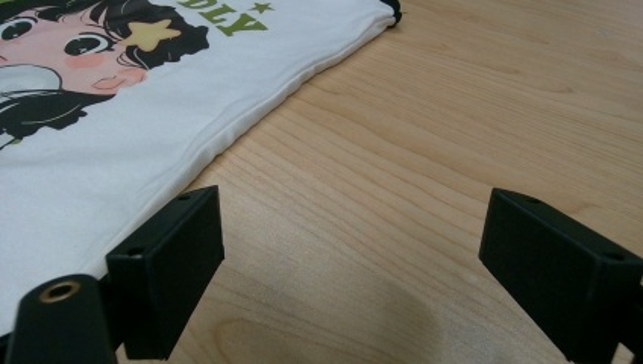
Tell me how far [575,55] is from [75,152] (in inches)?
12.48

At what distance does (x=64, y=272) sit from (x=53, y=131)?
76 mm

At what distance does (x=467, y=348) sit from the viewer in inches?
4.18

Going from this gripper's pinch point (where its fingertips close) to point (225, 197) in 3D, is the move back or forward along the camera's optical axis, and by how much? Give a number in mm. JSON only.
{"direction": "forward", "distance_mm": 23}

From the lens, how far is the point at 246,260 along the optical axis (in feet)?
0.392

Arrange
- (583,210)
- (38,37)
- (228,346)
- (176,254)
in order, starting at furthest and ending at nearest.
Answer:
(38,37)
(583,210)
(228,346)
(176,254)

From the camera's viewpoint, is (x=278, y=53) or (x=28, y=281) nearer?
(x=28, y=281)

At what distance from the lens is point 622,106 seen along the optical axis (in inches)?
7.91

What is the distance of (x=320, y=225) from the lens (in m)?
0.131

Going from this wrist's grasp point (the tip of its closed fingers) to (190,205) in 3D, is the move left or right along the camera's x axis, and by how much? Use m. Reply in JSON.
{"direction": "left", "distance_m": 0.041}

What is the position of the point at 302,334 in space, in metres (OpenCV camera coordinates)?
(-0.006, 0.049, 0.105)

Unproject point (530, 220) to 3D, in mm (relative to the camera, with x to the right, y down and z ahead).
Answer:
(50, 9, 78)

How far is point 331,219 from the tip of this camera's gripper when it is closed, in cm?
2.3

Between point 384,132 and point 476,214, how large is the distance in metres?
0.059

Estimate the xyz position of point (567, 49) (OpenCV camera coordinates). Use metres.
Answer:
(0.183, -0.098, 0.243)

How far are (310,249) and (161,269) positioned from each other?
0.221 feet

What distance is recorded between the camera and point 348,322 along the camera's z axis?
0.108 m

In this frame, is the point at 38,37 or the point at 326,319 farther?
the point at 38,37

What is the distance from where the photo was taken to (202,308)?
0.353ft

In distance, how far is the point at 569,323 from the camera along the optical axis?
67 millimetres

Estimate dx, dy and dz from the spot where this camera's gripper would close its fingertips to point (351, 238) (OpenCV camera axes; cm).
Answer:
(0.3, 1.6, 1.6)

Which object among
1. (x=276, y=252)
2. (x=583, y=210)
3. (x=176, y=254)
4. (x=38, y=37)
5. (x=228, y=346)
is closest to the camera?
(x=176, y=254)

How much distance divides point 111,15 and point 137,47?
4.5 centimetres

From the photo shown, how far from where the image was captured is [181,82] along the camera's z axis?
0.177 metres

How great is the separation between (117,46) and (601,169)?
274 millimetres

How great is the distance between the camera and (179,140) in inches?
5.86
